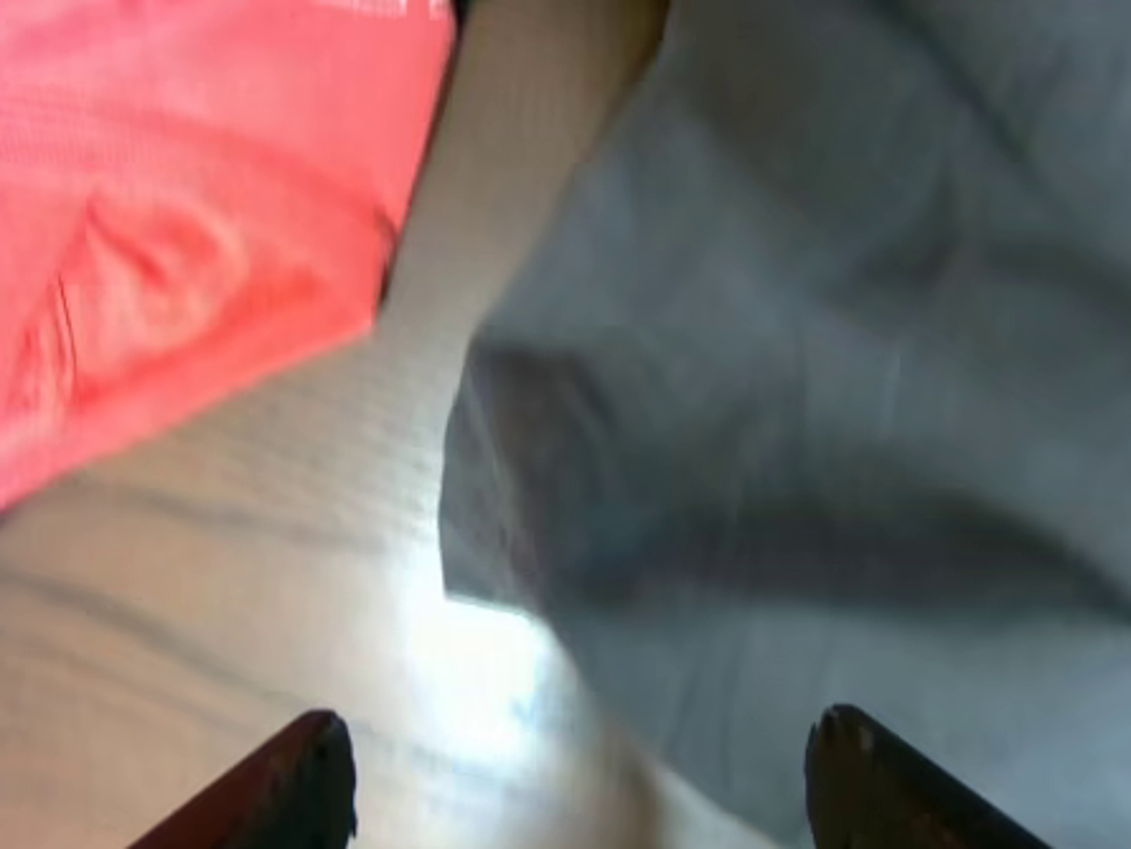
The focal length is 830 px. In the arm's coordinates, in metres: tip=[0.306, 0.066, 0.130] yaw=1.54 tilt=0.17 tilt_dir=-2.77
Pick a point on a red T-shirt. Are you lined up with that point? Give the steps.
Red T-shirt: pixel (85, 189)
Going straight down, the gripper lands at: (612, 428)
Offset right in the picture ≈ -0.120 m
Offset up in the picture ≈ 0.063 m
Picture right, in the arm's axes = (cos(yaw), sin(yaw)) = (cos(1.54), sin(1.54)) = (0.031, 1.000)
Picture up, in the arm's axes = (-sin(yaw), cos(yaw)) = (-1.000, 0.031)
Move = offset right × picture right + offset up × picture up = -0.120 × (0.031, 1.000) + 0.063 × (-1.000, 0.031) = (-0.067, -0.118) m
Goal = tip + move = (0.306, 0.066) + (-0.067, -0.118) = (0.239, -0.052) m
Length of the move = √((-0.067)² + (-0.118)²) = 0.136 m
Lined up (within 0.02 m)? 0.136 ≥ 0.02, so no
